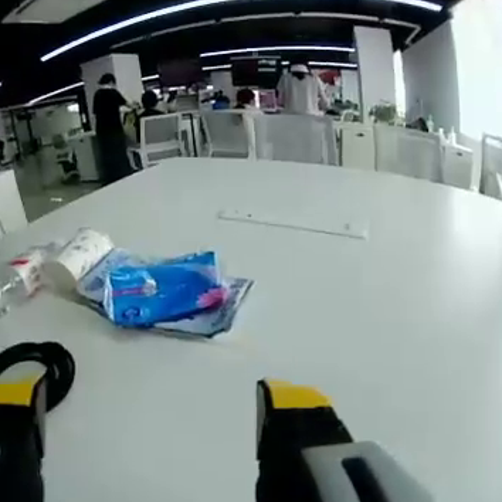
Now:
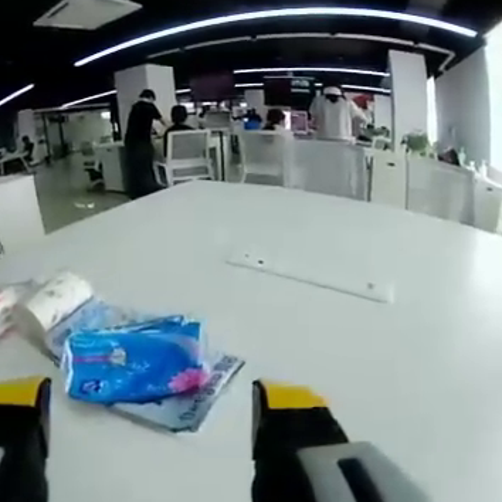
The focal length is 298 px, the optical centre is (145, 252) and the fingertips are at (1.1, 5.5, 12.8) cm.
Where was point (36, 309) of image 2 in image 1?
[67, 262]
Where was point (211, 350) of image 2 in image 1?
[225, 275]
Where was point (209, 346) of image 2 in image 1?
[223, 271]
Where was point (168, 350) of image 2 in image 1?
[191, 277]
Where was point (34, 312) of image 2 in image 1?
[65, 265]
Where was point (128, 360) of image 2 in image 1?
[158, 289]
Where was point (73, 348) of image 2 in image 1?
[112, 281]
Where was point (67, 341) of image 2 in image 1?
[107, 277]
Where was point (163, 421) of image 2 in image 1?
[197, 330]
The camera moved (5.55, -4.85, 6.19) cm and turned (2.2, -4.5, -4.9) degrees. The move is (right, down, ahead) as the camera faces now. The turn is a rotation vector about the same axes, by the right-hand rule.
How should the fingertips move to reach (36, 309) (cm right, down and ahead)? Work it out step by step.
Match in image 1: (67, 262)
Lens distortion: too large to triangulate
Depth ≈ 33.8 cm
Right of the camera ≈ -13.2 cm
Down from the camera ≈ 6.9 cm
From the fingertips = (right, down, depth) - fingertips = (-13.2, 6.9, 33.8) - (1.1, 5.5, 12.8) = (-14.3, 1.4, 21.0) cm
Would the fingertips close on that exact spot? no
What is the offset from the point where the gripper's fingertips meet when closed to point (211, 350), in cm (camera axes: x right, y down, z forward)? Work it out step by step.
Match in image 1: (225, 275)
Lens distortion: too large to triangulate
Depth ≈ 29.6 cm
Right of the camera ≈ 6.9 cm
Down from the camera ≈ 10.3 cm
From the fingertips = (right, down, depth) - fingertips = (6.9, 10.3, 29.6) - (1.1, 5.5, 12.8) = (5.8, 4.8, 16.8) cm
Would the fingertips close on that exact spot? no
